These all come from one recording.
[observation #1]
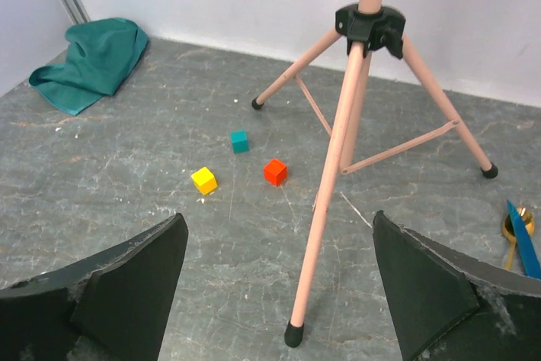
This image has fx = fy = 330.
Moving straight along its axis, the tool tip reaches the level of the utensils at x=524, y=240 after 12.1 centimetres.
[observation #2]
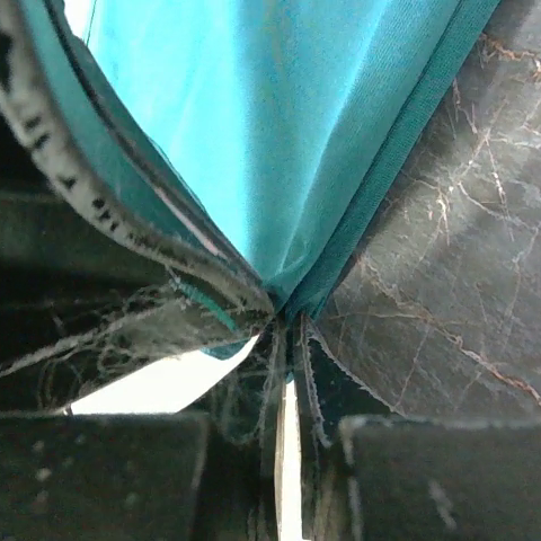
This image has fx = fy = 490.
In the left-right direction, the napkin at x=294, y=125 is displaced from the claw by 0.1 centimetres right.
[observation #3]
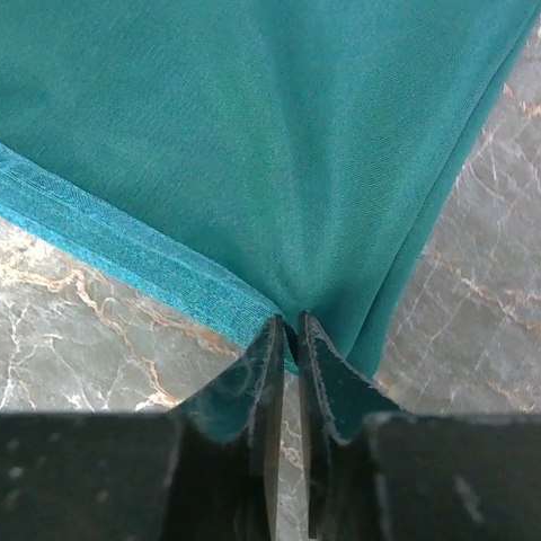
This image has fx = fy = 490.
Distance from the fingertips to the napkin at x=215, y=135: 6.8 centimetres.
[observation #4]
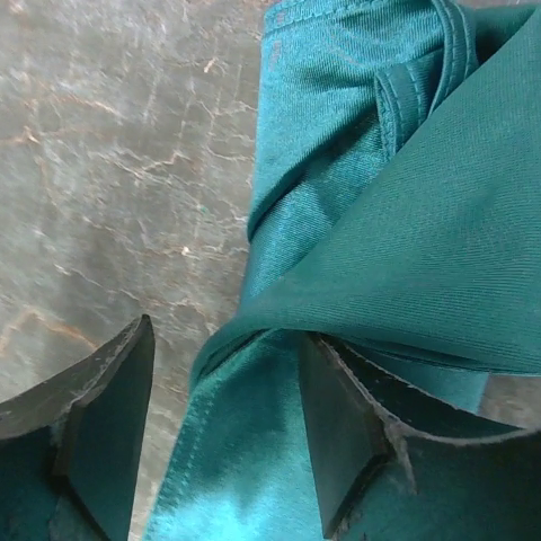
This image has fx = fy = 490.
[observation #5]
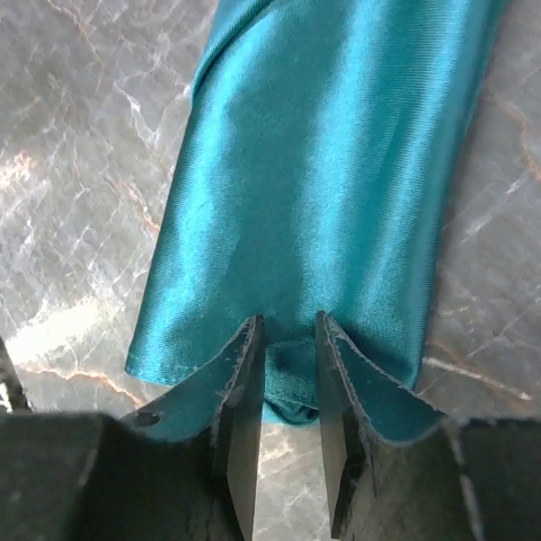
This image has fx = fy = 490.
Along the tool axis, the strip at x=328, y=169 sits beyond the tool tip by 3.6 centimetres.
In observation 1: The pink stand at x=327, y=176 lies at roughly 30.6 centimetres from the camera.
